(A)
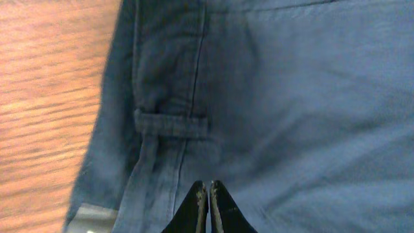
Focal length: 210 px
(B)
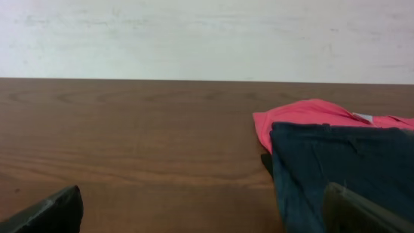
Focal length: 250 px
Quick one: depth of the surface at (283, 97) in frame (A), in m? About 0.142 m
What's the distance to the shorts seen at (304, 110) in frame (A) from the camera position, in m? About 0.142 m
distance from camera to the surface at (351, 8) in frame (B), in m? About 0.525 m
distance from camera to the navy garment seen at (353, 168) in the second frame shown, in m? About 0.323 m
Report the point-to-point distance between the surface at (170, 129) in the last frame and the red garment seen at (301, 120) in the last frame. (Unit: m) About 0.230 m
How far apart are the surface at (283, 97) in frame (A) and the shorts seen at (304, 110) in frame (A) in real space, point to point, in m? About 0.017 m
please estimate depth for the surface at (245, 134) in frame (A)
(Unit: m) About 0.141 m
